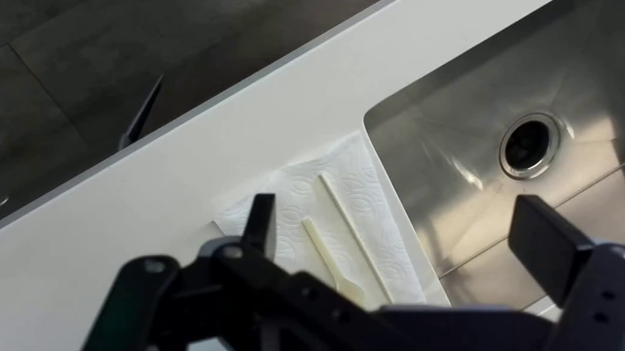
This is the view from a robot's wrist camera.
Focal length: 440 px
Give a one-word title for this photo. Kitchen
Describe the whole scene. The camera looks down past black gripper fingers at a white countertop with a metal sink set into it. Two thin, pale utensils lie on a white paper towel beside the sink. A dark floor can be seen beyond the edge of the counter.
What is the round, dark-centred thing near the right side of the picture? A sink drain
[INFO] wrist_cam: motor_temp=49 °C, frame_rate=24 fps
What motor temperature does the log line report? 49 °C
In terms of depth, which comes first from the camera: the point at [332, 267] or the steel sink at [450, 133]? The point at [332, 267].
